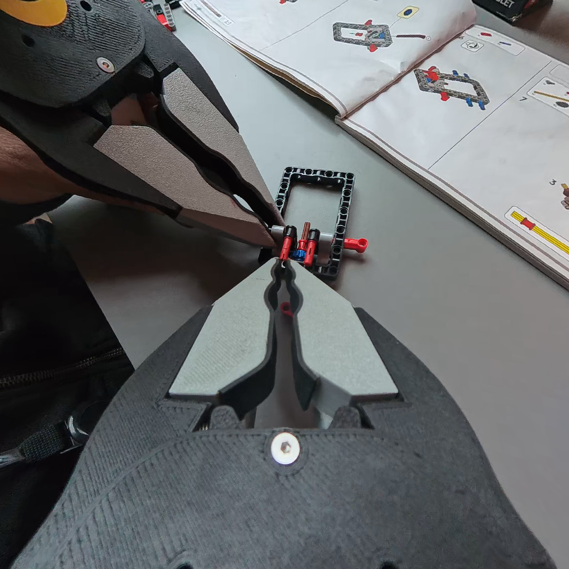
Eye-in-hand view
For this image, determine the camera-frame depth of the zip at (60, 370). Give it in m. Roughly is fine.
Approximately 0.17 m
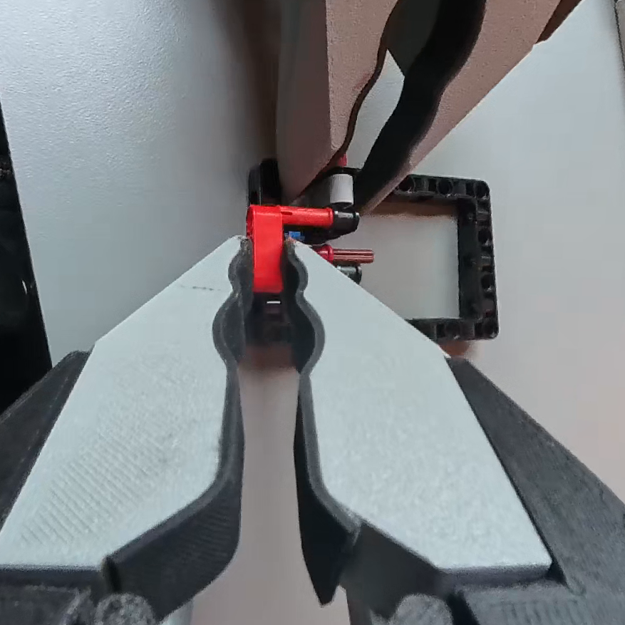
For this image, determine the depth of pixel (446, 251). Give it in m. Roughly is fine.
Approximately 0.21 m
